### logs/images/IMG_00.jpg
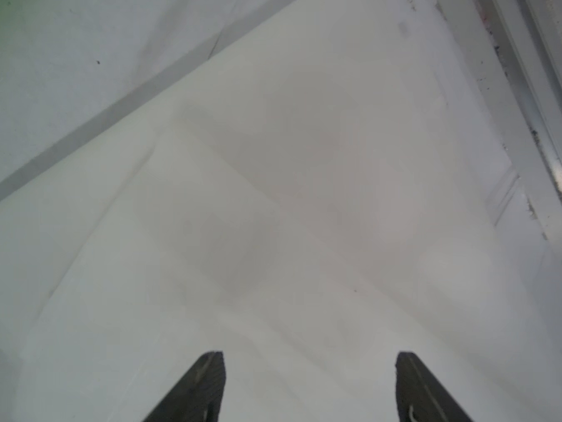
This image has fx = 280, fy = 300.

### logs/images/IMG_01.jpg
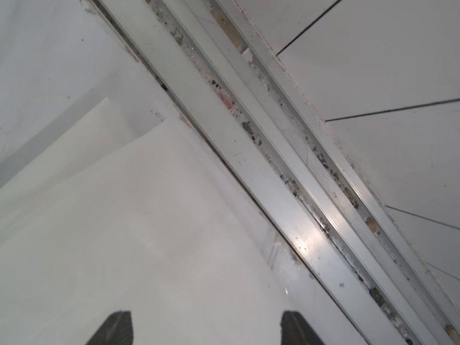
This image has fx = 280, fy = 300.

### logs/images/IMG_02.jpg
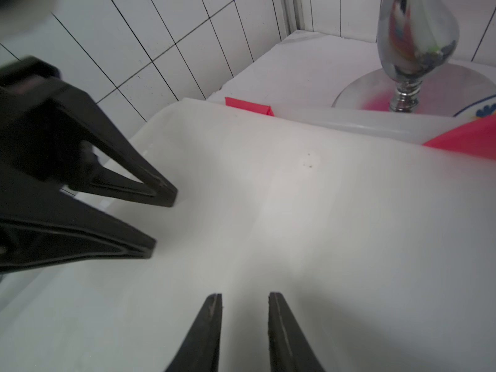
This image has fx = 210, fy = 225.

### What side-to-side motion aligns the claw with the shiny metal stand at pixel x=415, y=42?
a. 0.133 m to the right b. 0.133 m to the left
a.

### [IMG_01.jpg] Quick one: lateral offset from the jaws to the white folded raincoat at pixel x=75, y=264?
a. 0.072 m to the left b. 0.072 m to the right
a.

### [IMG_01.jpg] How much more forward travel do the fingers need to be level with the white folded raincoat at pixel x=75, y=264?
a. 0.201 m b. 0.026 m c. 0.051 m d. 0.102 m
c.

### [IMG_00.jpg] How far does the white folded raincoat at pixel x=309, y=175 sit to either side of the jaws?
0.002 m to the left

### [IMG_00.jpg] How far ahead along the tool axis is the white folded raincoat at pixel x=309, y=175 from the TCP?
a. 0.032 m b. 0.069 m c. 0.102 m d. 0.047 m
b.

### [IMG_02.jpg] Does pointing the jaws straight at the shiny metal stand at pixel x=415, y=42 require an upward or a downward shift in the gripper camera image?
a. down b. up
b.

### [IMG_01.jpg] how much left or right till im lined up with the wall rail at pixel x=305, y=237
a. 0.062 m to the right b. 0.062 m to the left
a.

